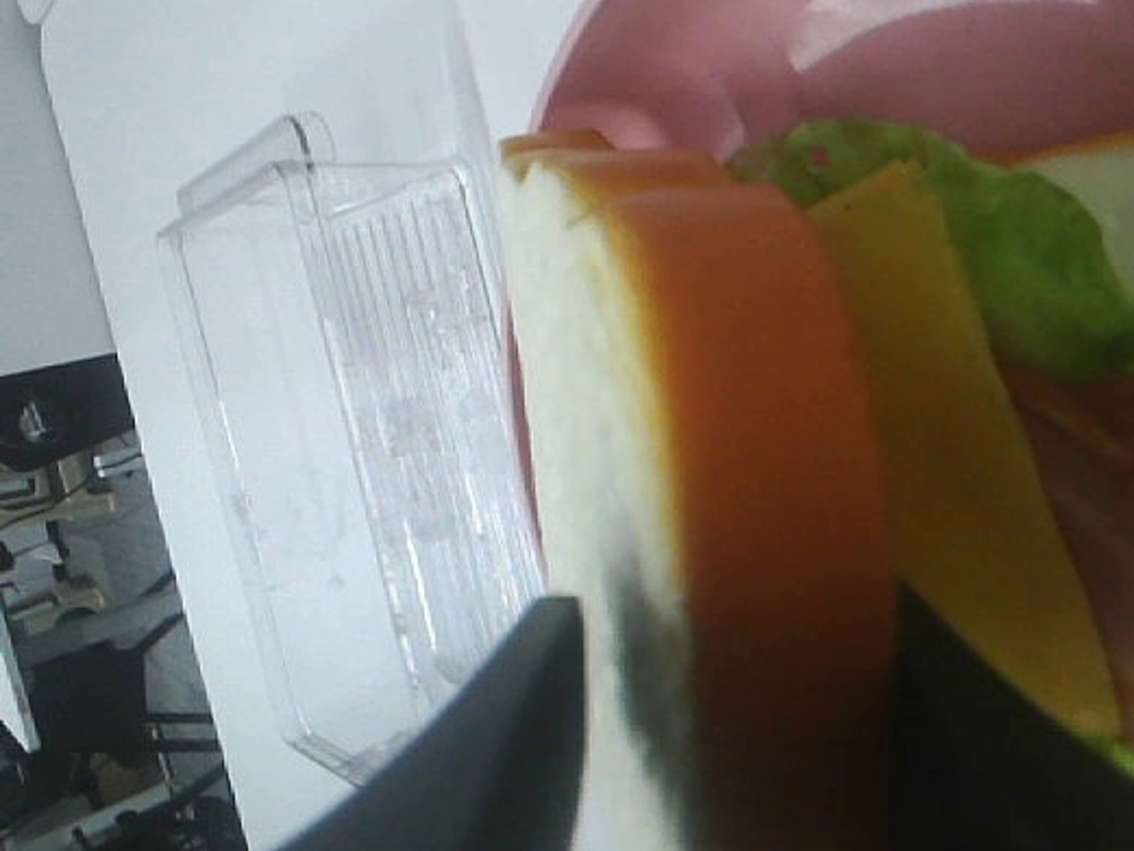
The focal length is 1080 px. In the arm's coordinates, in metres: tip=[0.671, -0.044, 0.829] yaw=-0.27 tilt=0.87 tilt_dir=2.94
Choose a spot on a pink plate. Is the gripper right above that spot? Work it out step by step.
Pink plate: pixel (1013, 25)
Going straight down, the gripper lands at: (916, 545)
Gap right in the picture ≈ -0.024 m (measured parallel to the ground, though from here the point appears right of the landing spot)
Gap up in the picture ≈ 0.061 m
Picture right, in the arm's axes = (cos(yaw), sin(yaw)) = (cos(-0.27), sin(-0.27)) = (0.964, -0.267)
Picture up, in the arm's axes = (-sin(yaw), cos(yaw)) = (0.267, 0.964)
Move = gap right × picture right + gap up × picture up = -0.024 × (0.964, -0.267) + 0.061 × (0.267, 0.964) = (-0.007, 0.065) m
Target = tip + move = (0.671, -0.044) + (-0.007, 0.065) = (0.664, 0.021) m
Length of the move = √((-0.007)² + 0.065²) = 0.065 m
Lined up (within 0.02 m)? 0.065 ≥ 0.02, so no
